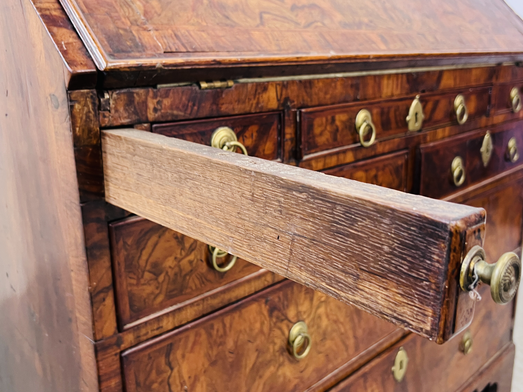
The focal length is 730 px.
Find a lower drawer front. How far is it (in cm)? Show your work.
Location: (165, 269)
Opposite edges: (113, 264), (251, 278)
Span in the image = sqrt((251 - 113)^2 + (278 - 264)^2) = 139 px
Real span ≈ 16.0 cm
Distance from the camera = focal length * real span / span in the image = 730 * 16.0 / 139 = 84.0 cm
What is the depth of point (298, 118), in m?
0.95
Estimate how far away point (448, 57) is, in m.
1.16
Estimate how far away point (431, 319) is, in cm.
54.6
